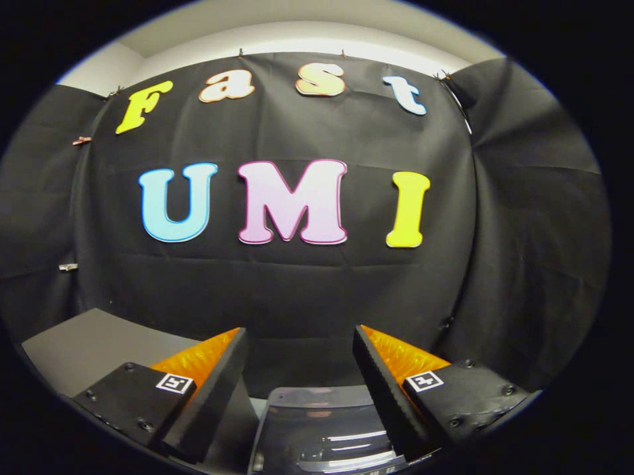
Q: Depth of the spot at [353, 155] from the viewer? Answer in meters. No need to be exact.
A: 0.60 m.
Q: I need the actual distance from the spot at [281, 313] to the spot at [353, 155], not the on-screen one. Answer in meters. No need to be exact.
A: 0.60 m.
Q: What is the depth value of the spot at [215, 300]? Answer in meters. No need to be exact.
A: 0.58 m.
Q: Estimate the distance between the camera and the spot at [349, 290]. Answer in meters. No need to be exact.
A: 0.62 m.
